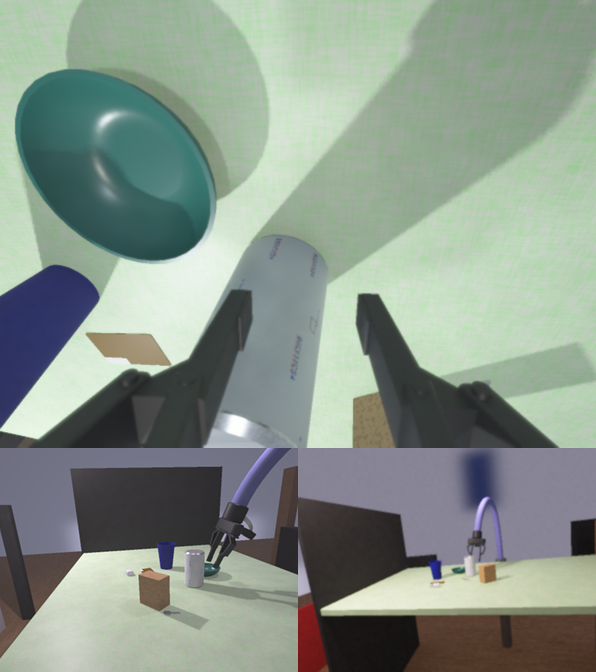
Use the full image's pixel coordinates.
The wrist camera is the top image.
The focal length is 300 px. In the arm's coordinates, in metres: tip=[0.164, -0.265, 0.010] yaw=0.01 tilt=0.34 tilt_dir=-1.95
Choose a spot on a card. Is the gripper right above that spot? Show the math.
Card: pixel (129, 348)
Spot straight below the gripper: (322, 213)
Offset right in the image ≈ -0.203 m
Offset up in the image ≈ -0.193 m
Image right, in the arm's axes = (cos(yaw), sin(yaw)) = (cos(0.01), sin(0.01)) = (1.000, 0.010)
Image up, in the arm's axes = (-sin(yaw), cos(yaw)) = (-0.010, 1.000)
Move = offset right · image right + offset up · image up = -0.203 · (1.000, 0.010) + (-0.193) · (-0.010, 1.000) = (-0.201, -0.195) m
Target = tip + move = (0.164, -0.265) + (-0.201, -0.195) = (-0.037, -0.460) m
Distance to move = √((-0.201)² + (-0.195)²) = 0.280 m
Lined up (within 0.02 m)? 0.280 ≥ 0.02, so no
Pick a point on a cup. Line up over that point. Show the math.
Cup: pixel (38, 327)
Spot straight below the gripper: (322, 213)
Offset right in the image ≈ -0.206 m
Offset up in the image ≈ -0.090 m
Image right, in the arm's axes = (cos(yaw), sin(yaw)) = (cos(0.01), sin(0.01)) = (1.000, 0.010)
Image up, in the arm's axes = (-sin(yaw), cos(yaw)) = (-0.010, 1.000)
Move = offset right · image right + offset up · image up = -0.206 · (1.000, 0.010) + (-0.090) · (-0.010, 1.000) = (-0.205, -0.092) m
Target = tip + move = (0.164, -0.265) + (-0.205, -0.092) = (-0.041, -0.357) m
Distance to move = √((-0.205)² + (-0.092)²) = 0.225 m
Lined up to begin with (within 0.02 m)? 0.225 ≥ 0.02, so no
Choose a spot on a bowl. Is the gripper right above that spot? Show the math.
Bowl: pixel (116, 166)
Spot straight below the gripper: (322, 213)
Offset right in the image ≈ -0.137 m
Offset up in the image ≈ 0.024 m
Image right, in the arm's axes = (cos(yaw), sin(yaw)) = (cos(0.01), sin(0.01)) = (1.000, 0.010)
Image up, in the arm's axes = (-sin(yaw), cos(yaw)) = (-0.010, 1.000)
Move = offset right · image right + offset up · image up = -0.137 · (1.000, 0.010) + 0.024 · (-0.010, 1.000) = (-0.137, 0.023) m
Target = tip + move = (0.164, -0.265) + (-0.137, 0.023) = (0.027, -0.242) m
Distance to move = √((-0.137)² + 0.023²) = 0.139 m
Lined up (within 0.02 m)? 0.139 ≥ 0.02, so no
